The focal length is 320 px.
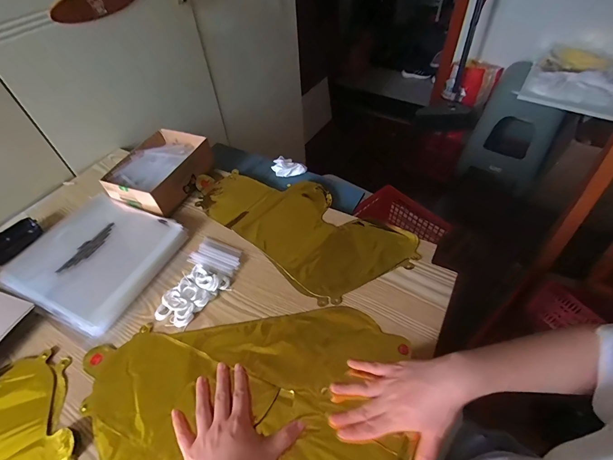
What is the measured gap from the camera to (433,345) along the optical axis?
0.445 meters

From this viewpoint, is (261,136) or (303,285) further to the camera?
(261,136)

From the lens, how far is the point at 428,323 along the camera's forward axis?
0.465 m

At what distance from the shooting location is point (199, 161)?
2.220ft

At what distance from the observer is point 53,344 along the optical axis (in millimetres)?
475

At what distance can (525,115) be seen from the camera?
5.646 ft

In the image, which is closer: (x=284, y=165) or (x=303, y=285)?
(x=303, y=285)

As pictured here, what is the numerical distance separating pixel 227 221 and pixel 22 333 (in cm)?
35.3

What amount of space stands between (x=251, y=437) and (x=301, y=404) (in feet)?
0.232

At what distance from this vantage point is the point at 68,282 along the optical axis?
1.703 feet

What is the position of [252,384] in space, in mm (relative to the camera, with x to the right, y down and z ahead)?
(-71, 203, 422)

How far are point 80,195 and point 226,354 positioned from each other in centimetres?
50.7

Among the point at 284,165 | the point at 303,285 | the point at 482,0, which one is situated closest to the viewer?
the point at 303,285

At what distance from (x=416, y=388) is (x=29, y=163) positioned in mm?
821

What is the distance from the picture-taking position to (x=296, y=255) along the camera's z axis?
1.826 ft

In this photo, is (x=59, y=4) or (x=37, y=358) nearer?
(x=37, y=358)

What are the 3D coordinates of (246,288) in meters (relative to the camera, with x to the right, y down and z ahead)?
(-0.096, 0.094, 0.521)

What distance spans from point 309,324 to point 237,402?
139 mm

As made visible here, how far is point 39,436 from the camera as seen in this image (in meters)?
0.394

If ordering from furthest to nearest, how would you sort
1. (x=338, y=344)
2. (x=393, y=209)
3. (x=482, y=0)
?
(x=482, y=0)
(x=393, y=209)
(x=338, y=344)

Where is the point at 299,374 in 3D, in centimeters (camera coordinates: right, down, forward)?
(-1.0, 19.1, 42.8)

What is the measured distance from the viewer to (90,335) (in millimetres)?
474

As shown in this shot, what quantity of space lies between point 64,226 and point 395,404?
0.626 meters
